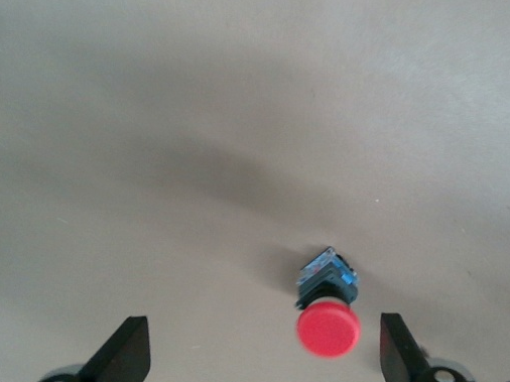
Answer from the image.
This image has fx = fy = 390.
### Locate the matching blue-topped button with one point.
I can't spot any matching blue-topped button.

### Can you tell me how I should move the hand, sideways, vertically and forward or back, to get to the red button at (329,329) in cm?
3.3 cm right; 3.7 cm down; 6.8 cm forward.

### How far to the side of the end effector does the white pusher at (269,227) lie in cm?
I can't answer that: there isn't a white pusher in the photo.

